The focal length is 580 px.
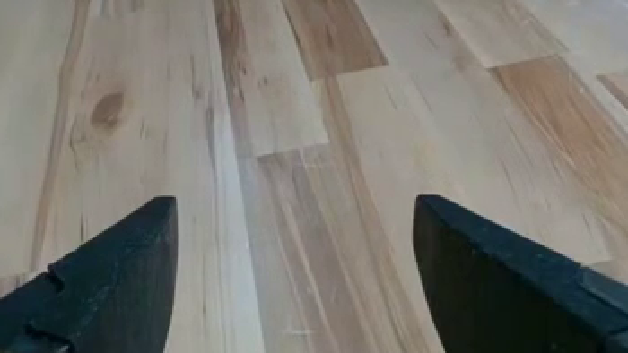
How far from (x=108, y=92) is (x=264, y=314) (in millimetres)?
173

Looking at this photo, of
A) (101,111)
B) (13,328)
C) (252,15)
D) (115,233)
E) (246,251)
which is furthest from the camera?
(252,15)

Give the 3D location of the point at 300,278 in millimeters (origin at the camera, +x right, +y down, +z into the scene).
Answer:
(-6, 38, 225)

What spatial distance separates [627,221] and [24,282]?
0.236 metres

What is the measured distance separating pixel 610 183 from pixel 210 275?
0.533 feet

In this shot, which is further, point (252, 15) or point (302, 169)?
point (252, 15)

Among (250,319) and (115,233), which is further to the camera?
(250,319)

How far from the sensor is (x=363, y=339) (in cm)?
20.7

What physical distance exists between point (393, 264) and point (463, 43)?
0.493 feet

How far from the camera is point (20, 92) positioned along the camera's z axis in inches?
12.86

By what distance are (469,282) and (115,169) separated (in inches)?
8.67

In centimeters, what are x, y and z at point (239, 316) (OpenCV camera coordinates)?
(-2.8, 5.0, 21.5)

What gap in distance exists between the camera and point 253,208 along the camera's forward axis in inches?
9.85

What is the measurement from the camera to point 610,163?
254mm

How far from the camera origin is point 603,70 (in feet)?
0.969

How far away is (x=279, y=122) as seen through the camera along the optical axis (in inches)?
11.35

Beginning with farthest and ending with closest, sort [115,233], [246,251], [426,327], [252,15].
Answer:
1. [252,15]
2. [246,251]
3. [426,327]
4. [115,233]

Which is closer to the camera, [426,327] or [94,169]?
[426,327]

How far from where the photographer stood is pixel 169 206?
101mm

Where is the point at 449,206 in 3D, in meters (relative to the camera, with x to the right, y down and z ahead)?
(0.023, 0.005, 0.103)

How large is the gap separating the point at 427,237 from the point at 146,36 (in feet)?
0.985

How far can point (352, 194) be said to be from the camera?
0.252 meters

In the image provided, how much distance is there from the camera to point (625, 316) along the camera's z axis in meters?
0.068
